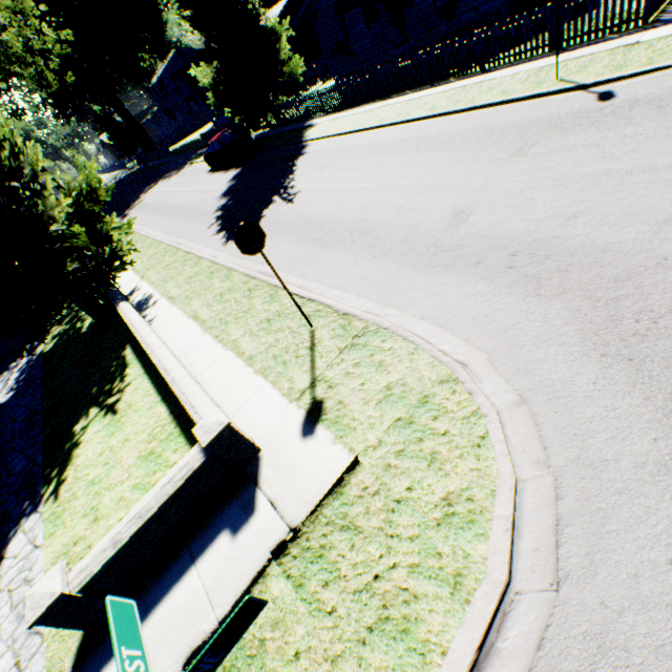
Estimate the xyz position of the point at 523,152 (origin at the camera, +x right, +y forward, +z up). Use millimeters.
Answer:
(4380, 7852, 4282)

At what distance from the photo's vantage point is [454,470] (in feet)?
12.3

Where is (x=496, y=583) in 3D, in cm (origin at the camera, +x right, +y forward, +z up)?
(142, 297, -219)

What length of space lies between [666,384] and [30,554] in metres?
9.56

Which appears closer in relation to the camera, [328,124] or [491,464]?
[491,464]

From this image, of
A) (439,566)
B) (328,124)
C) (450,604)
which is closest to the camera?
(450,604)

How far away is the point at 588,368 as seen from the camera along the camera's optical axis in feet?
13.0

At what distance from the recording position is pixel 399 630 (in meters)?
3.03

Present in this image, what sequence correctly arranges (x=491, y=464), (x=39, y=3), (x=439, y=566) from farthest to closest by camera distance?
(x=39, y=3)
(x=491, y=464)
(x=439, y=566)

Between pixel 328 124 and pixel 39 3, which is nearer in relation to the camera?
pixel 328 124

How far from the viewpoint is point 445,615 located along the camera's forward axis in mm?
2967

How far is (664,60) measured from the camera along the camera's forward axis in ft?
25.6

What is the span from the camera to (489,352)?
4.65 meters

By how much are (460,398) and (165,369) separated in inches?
209

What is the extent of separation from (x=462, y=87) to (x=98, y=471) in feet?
53.8

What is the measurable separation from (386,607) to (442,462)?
4.92 ft

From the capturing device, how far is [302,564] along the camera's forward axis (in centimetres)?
375

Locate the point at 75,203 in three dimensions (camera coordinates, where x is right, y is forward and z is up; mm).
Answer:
(-8670, 11164, 4413)

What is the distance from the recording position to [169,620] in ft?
13.0

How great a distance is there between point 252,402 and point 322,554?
281 centimetres

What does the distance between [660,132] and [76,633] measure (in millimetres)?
12342

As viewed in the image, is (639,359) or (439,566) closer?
(439,566)

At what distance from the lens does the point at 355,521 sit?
3.82 metres
